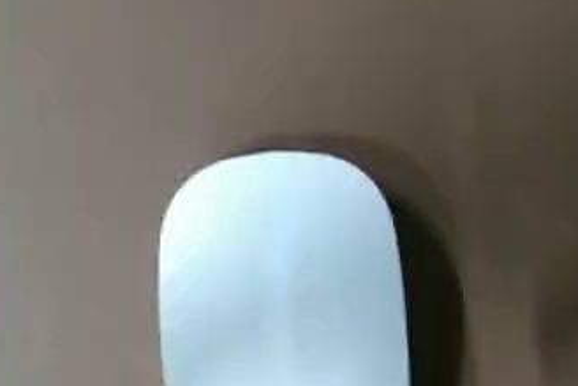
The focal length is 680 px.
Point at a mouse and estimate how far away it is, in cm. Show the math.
Pixel: (281, 288)
Edges: (162, 375), (408, 356)
Size in the image = sqrt((408 - 162)^2 + (375 - 356)^2) = 247 px
Physical size: about 5.9 cm
Depth = focal length * physical size / size in the image = 680 * 5.9 / 247 = 16.2 cm
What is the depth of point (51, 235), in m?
0.177
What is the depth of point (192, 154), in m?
0.173
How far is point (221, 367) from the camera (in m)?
0.161
